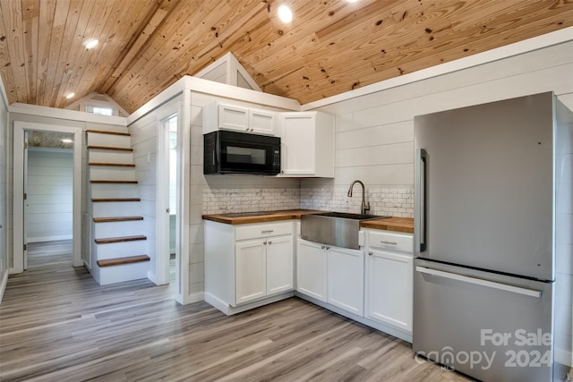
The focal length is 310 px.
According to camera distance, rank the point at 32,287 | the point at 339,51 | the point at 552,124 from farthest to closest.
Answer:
the point at 32,287 > the point at 339,51 > the point at 552,124

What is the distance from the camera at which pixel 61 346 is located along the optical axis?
233 cm

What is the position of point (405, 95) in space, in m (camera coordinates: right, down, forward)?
(1.14, -0.92, 2.93)

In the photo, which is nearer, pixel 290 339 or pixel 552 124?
pixel 552 124

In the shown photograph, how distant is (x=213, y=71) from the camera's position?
3.80 meters

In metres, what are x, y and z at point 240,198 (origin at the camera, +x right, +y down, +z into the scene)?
(-0.53, 0.08, 3.52)

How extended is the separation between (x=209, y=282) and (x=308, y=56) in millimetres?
2550

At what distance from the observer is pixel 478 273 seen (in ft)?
6.05

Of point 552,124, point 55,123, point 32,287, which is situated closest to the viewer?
point 552,124

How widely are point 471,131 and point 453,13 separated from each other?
94 centimetres

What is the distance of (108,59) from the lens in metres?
4.24

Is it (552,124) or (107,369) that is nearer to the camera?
(552,124)

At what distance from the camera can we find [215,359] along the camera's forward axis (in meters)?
2.15

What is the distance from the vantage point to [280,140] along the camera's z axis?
3.43 meters

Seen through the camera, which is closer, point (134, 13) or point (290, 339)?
point (290, 339)

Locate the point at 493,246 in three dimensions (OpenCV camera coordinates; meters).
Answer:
(1.22, 0.33, 1.79)

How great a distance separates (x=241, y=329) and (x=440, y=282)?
5.33ft

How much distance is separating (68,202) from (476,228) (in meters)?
8.14

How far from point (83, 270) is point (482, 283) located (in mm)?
4929

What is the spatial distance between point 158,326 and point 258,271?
3.21 feet

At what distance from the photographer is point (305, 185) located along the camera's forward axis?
404 cm

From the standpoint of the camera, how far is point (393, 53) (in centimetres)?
270

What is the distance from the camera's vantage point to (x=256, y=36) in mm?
3154
